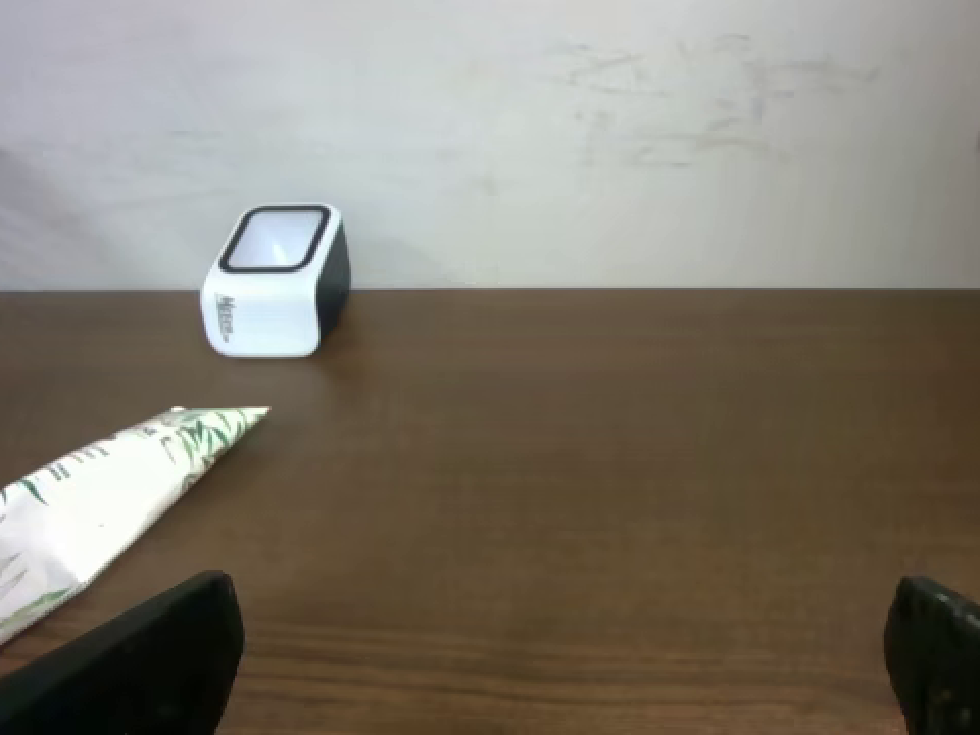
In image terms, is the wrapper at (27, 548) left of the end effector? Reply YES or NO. YES
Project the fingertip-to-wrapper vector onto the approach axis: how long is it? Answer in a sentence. Along where the gripper points, the separation between its tips and the wrapper is 17.3 cm.
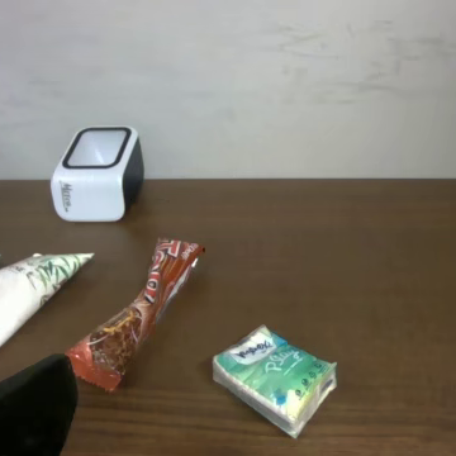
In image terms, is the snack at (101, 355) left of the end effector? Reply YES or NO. YES
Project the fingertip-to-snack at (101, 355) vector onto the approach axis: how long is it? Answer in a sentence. Along where the gripper points, the separation between its tips and the snack at (101, 355) is 16.5 cm.
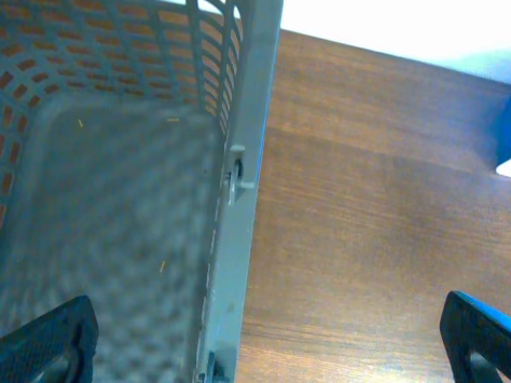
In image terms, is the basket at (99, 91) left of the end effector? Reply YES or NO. YES
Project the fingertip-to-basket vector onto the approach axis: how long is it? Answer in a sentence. Along where the gripper points, the separation between its tips and the basket is 37.3 cm.
